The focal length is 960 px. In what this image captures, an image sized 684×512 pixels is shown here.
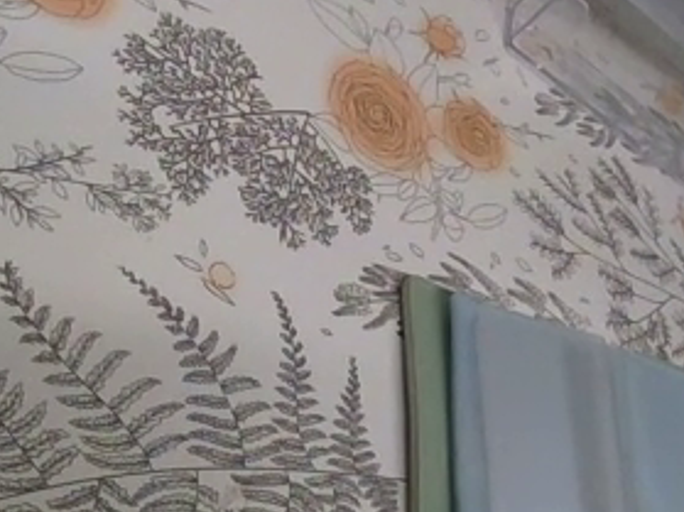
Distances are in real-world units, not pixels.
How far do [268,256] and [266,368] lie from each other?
0.107ft

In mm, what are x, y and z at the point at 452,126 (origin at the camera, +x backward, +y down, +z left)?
(-330, -43, -37)

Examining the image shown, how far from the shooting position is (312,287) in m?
0.263

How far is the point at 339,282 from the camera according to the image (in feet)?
0.885

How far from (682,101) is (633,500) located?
7.43 inches

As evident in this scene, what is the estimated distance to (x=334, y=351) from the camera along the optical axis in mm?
258

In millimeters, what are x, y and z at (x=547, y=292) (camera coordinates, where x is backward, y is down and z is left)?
(-326, 13, -69)

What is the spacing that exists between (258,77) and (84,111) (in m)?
0.060

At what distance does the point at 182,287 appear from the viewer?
0.237 m

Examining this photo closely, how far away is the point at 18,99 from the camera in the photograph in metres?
0.231

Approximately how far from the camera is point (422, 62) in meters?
0.334

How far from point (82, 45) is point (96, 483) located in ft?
0.377

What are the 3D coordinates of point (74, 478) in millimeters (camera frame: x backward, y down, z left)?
(-200, 48, 58)

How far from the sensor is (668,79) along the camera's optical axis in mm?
404

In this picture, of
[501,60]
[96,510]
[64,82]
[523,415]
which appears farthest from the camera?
[501,60]

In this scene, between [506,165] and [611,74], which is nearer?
[506,165]

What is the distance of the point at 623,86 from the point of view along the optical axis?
402mm

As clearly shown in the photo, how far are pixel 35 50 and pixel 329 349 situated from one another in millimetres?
107

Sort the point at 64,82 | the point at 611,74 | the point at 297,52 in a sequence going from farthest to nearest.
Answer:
the point at 611,74 → the point at 297,52 → the point at 64,82

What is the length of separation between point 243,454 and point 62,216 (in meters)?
0.071

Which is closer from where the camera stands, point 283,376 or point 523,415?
point 283,376

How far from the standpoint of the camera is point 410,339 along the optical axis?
271 mm

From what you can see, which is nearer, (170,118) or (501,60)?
(170,118)
